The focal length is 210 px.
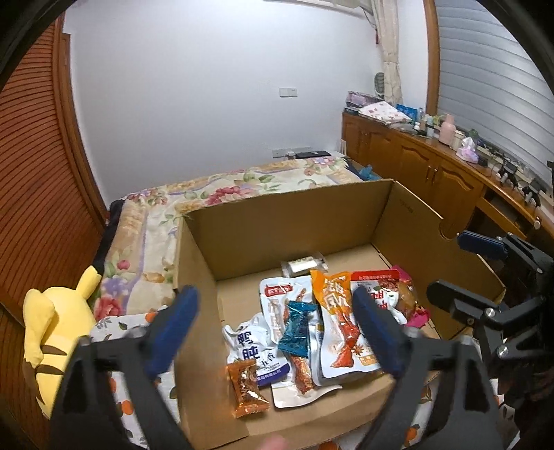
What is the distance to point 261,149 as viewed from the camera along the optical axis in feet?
6.264

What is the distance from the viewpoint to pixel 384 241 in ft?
1.041

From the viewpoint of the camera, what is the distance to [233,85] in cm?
145.3

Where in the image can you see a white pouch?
[256, 353]

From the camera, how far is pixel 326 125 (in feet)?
6.333

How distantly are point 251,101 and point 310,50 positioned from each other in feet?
2.472

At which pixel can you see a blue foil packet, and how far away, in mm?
(298,329), 208 mm

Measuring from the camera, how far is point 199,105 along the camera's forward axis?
1469mm

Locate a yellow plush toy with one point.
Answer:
(52, 332)

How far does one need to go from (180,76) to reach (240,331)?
1.846 metres

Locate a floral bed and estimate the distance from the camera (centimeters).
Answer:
(225, 187), 109.7 centimeters

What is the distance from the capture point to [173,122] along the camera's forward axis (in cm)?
148.5

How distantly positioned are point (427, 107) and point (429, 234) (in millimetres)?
1801

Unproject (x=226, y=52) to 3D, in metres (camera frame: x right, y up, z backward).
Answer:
(-0.396, 1.434, -1.242)

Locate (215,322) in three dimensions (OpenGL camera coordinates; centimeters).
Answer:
(-6.9, -10.7, -22.4)

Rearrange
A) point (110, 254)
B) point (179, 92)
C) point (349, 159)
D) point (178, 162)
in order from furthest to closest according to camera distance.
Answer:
point (349, 159) → point (178, 162) → point (179, 92) → point (110, 254)

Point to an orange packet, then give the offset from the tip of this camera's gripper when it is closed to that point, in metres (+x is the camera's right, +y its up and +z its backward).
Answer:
[248, 388], offset (-0.026, -0.116, -0.030)

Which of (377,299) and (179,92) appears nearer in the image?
(377,299)

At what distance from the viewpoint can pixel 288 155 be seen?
2.003 m

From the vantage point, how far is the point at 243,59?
1.321 metres

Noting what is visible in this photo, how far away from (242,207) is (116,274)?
57.6 cm

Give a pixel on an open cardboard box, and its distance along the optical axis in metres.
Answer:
(284, 222), 0.273 metres

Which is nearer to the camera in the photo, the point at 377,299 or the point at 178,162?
the point at 377,299
